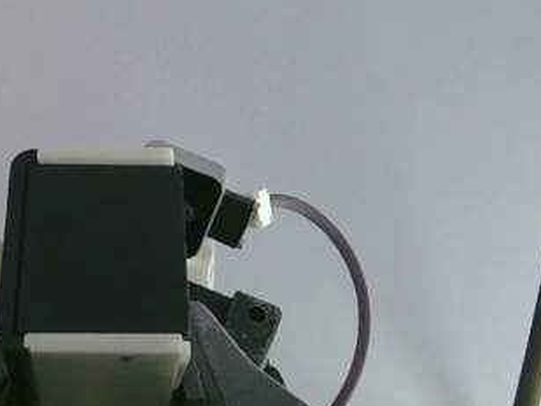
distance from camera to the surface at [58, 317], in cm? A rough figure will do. 9cm
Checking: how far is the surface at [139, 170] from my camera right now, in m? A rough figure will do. 0.10m
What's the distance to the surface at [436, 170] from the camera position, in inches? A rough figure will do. 38in
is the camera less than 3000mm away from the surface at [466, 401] Yes
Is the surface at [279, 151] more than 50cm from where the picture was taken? Yes
